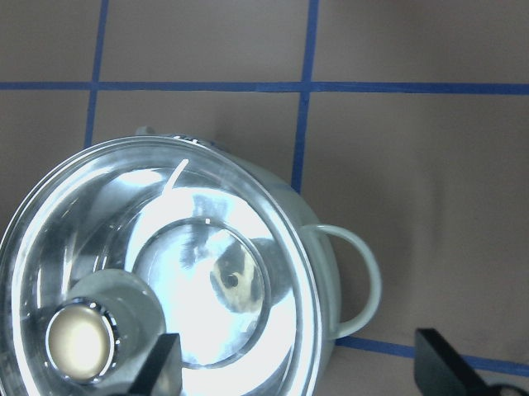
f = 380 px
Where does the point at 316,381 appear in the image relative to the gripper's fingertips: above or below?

Below.

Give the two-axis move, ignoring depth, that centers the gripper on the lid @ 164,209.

10.1 cm left / 3.2 cm up.

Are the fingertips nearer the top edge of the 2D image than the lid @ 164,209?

Nope.

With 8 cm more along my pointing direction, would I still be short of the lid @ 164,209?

Yep.

